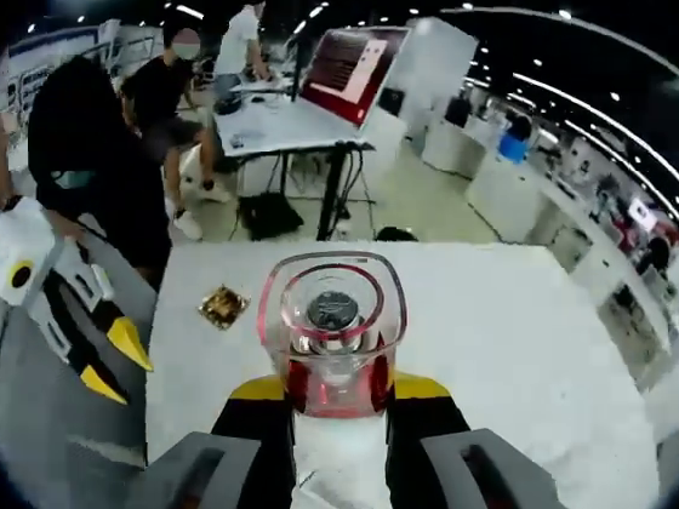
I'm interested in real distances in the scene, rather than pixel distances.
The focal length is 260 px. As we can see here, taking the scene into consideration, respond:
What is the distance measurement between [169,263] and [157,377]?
20.8cm

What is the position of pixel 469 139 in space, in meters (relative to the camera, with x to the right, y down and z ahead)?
(1.828, -1.633, 3.034)

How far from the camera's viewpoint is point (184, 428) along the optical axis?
8.29 inches

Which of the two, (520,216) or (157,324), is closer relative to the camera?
(157,324)

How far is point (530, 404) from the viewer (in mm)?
300

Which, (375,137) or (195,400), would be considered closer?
(195,400)

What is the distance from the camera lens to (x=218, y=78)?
5.213 feet

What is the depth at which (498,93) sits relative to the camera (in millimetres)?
3714

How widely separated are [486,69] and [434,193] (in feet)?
11.65

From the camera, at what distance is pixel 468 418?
0.28 m

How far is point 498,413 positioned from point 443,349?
6.00 inches

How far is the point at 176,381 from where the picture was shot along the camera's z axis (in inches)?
9.87

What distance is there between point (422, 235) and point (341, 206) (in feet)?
2.38

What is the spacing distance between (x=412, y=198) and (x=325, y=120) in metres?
2.29

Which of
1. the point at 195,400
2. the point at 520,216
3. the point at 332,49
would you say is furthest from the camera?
the point at 520,216

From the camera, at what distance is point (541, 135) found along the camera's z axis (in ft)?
11.82

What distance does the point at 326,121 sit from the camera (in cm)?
48.4

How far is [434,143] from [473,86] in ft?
7.35

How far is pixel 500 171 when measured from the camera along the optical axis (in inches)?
90.88

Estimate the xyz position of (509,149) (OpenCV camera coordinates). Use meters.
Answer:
(1.909, -1.202, 2.253)

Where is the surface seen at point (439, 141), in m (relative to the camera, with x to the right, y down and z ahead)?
(1.432, -1.644, 3.250)

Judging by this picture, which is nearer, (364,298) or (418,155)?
(364,298)

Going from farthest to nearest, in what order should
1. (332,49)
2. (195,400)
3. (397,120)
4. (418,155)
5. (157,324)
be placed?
(418,155), (397,120), (332,49), (157,324), (195,400)
